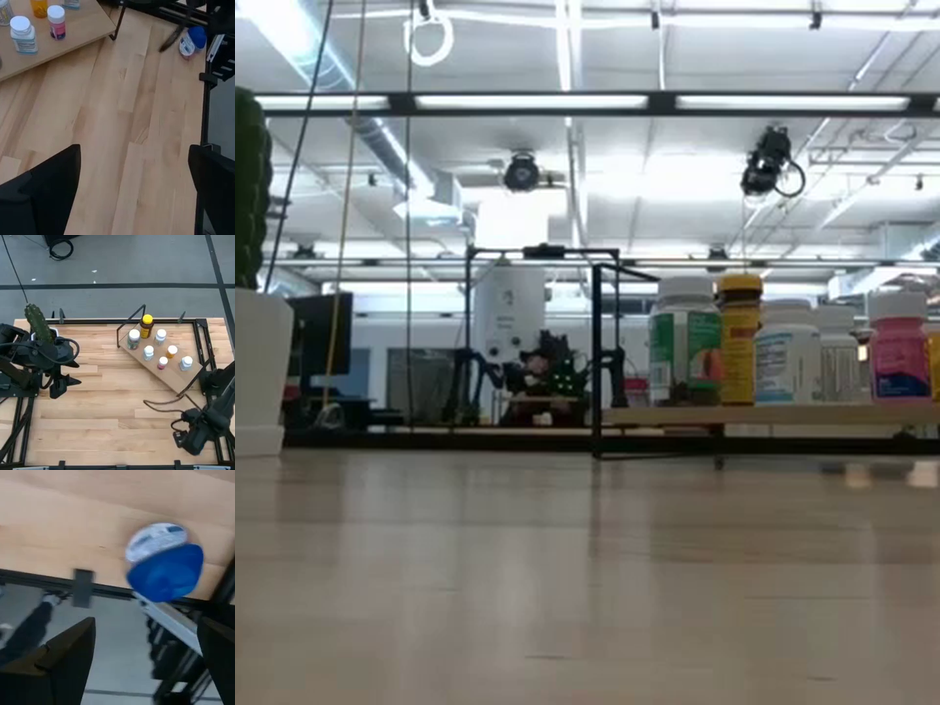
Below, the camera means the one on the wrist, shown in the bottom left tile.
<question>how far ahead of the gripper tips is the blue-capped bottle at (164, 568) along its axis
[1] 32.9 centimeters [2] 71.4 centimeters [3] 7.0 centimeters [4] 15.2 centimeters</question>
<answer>3</answer>
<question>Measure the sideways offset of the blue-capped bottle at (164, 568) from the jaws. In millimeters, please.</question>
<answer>Right 18 millimeters</answer>
